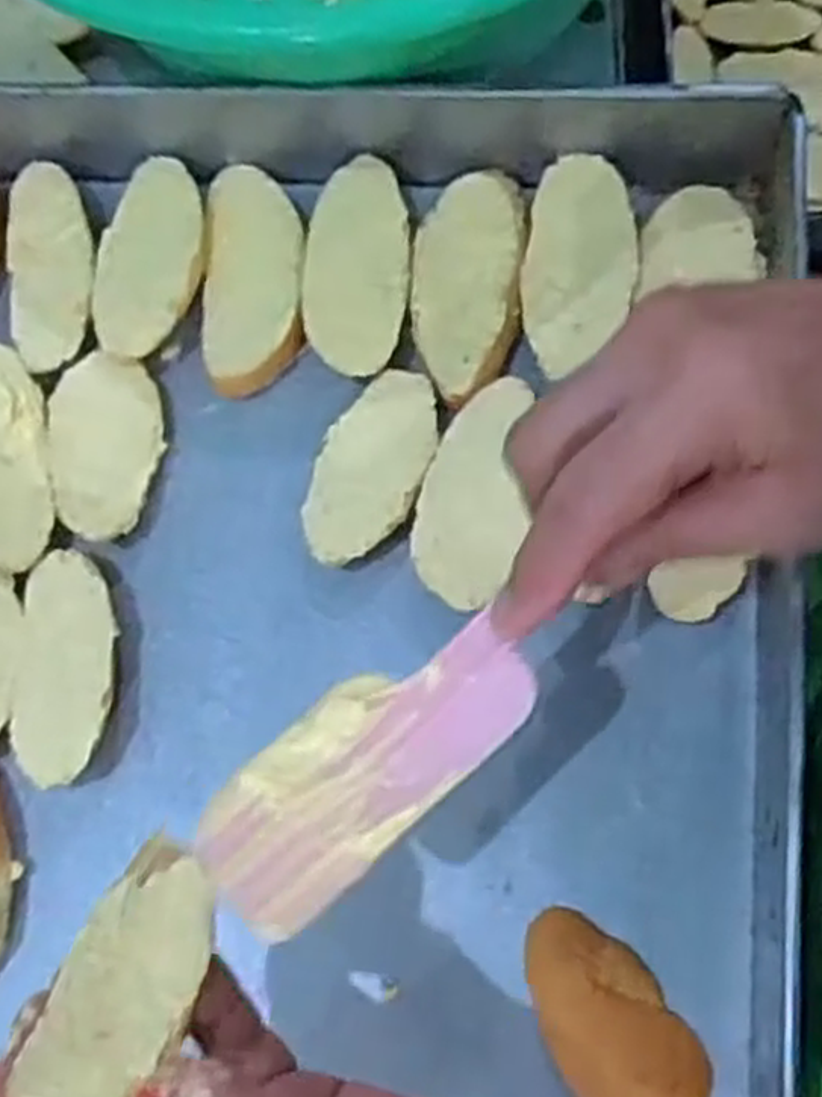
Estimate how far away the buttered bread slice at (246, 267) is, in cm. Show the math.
Edges: (252, 167), (247, 397)
Physical span ≈ 9.0 cm
Apparent span = sqrt((252 - 247)^2 + (397 - 167)^2) = 230 px
Focal length ≈ 1120 px
Depth = focal length * physical span / apparent span = 1120 * 9.0 / 230 = 43.8 cm
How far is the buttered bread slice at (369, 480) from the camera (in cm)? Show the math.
Edges: (406, 370), (330, 568)
Physical span ≈ 7.9 cm
Apparent span = sqrt((406 - 330)^2 + (568 - 370)^2) = 212 px
Depth = focal length * physical span / apparent span = 1120 * 7.9 / 212 = 41.7 cm
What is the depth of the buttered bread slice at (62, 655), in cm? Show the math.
Edges: (79, 551), (49, 790)
Physical span ≈ 8.8 cm
Apparent span = sqrt((79 - 49)^2 + (790 - 551)^2) = 241 px
Depth = focal length * physical span / apparent span = 1120 * 8.8 / 241 = 40.9 cm
